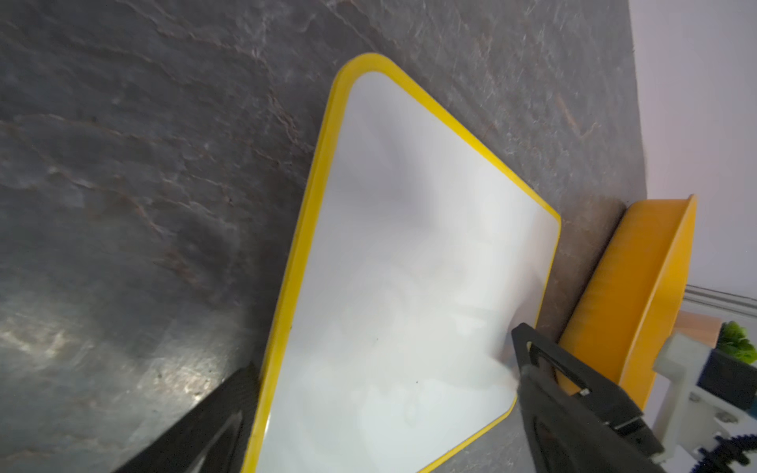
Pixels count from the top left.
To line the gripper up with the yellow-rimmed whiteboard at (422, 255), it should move 1.0 inches to the right and 0.2 inches up.
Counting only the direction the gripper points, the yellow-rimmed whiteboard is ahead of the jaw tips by 3.0 inches.
